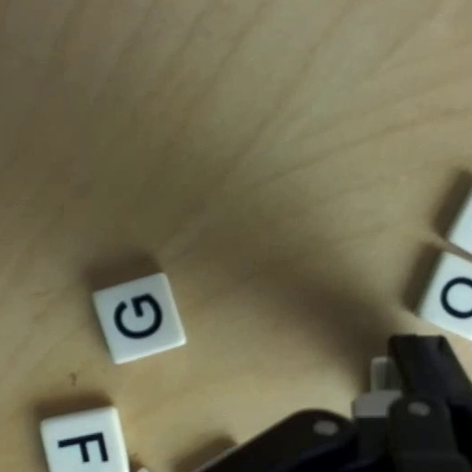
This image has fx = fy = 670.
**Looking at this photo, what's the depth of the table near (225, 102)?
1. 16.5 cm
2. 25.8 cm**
1. 16.5 cm

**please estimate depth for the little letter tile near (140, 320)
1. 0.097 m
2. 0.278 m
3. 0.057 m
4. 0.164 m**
4. 0.164 m

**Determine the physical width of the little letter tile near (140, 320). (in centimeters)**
1.9 cm.

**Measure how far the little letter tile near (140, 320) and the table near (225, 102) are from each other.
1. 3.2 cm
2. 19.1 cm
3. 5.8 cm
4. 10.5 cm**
3. 5.8 cm

